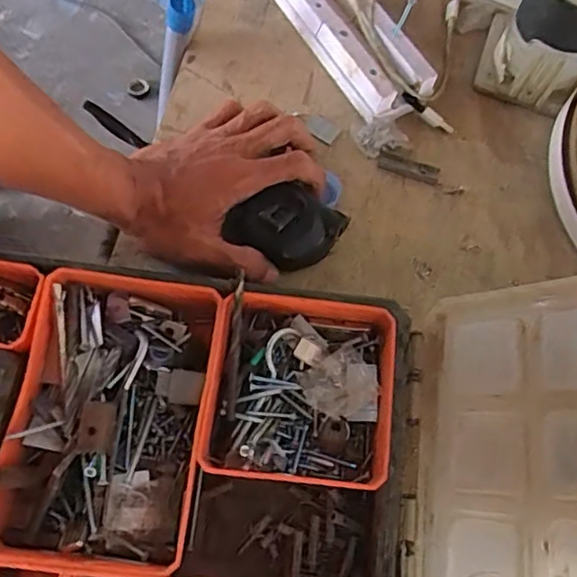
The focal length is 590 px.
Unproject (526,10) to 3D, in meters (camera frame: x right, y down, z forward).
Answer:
(0.174, -0.203, 0.425)

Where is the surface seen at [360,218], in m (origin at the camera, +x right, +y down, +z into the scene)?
(0.055, -0.053, 0.447)

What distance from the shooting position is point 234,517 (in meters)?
0.371

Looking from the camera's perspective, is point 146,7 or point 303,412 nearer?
point 303,412

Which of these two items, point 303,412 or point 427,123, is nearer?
point 303,412

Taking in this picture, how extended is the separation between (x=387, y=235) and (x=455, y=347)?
114 millimetres

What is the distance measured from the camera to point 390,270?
43.0cm

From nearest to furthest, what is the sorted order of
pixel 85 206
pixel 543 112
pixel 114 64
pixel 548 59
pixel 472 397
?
1. pixel 472 397
2. pixel 85 206
3. pixel 548 59
4. pixel 543 112
5. pixel 114 64

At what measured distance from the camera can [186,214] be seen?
15.48 inches

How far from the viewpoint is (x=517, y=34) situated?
44.0cm

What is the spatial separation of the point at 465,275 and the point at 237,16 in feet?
0.976

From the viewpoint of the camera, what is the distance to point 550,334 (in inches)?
12.51

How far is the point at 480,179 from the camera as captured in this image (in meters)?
0.464

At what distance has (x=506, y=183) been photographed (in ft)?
1.514

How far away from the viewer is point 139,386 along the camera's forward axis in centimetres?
36.9

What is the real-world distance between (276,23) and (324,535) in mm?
412

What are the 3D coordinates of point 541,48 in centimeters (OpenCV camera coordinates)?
(18.5, -17.6, 42.5)

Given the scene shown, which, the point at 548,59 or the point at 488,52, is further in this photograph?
the point at 488,52

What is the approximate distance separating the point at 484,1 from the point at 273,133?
238 millimetres

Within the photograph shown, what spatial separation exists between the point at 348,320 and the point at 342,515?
0.118 metres

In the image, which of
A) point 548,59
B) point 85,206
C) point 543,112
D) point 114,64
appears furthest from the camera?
point 114,64

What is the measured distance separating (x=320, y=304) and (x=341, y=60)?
221 millimetres

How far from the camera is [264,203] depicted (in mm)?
406
